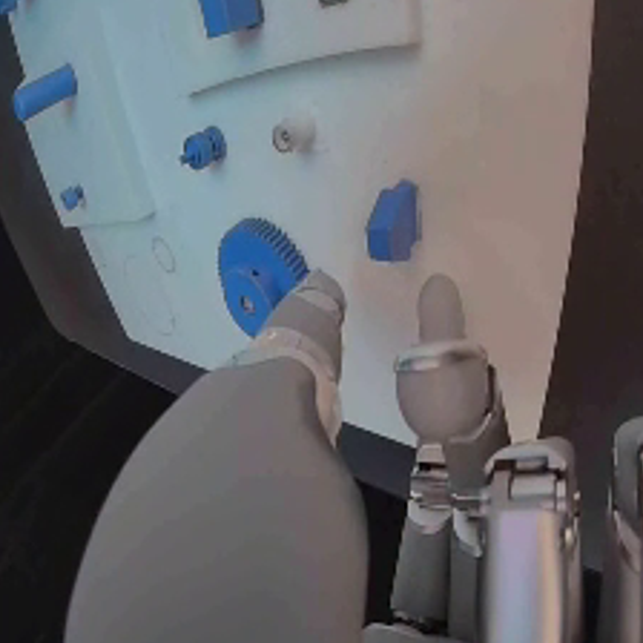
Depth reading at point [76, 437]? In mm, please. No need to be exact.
roughly 894 mm
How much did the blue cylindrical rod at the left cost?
Can't tell from the photo.
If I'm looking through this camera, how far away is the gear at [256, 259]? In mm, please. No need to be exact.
roughly 196 mm
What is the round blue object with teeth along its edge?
It is a blue gear.
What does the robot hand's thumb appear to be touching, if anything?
Apparently the large blue toothed part.
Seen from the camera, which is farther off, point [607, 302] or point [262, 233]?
point [262, 233]
